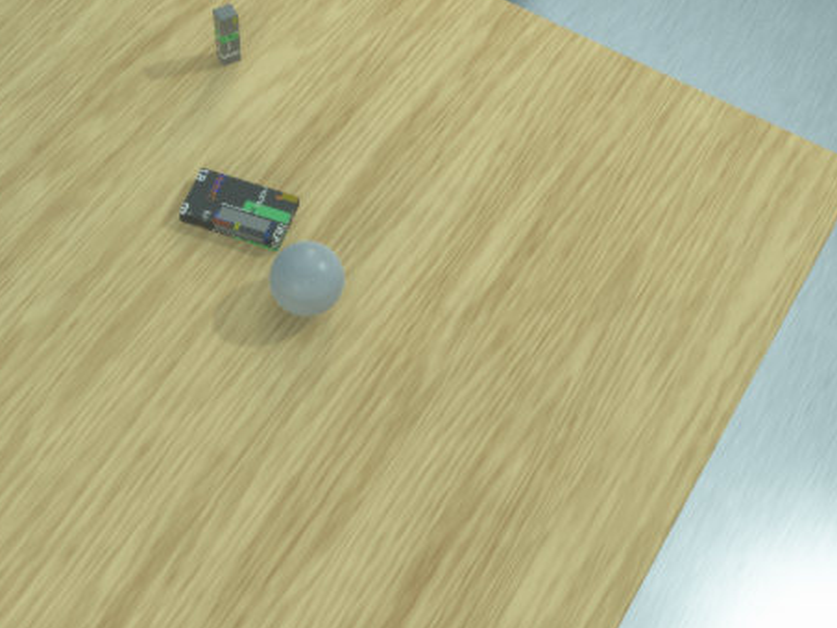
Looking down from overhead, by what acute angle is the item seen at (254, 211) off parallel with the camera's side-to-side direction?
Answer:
18 degrees
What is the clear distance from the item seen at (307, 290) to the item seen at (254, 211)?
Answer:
1.8 cm
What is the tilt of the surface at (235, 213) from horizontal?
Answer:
0 degrees
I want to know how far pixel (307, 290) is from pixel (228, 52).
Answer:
23.1 cm
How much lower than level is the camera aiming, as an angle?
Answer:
60 degrees
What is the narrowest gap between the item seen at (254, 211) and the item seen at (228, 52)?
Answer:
10.3 cm
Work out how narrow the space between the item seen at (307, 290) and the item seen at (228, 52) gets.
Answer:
18.6 cm
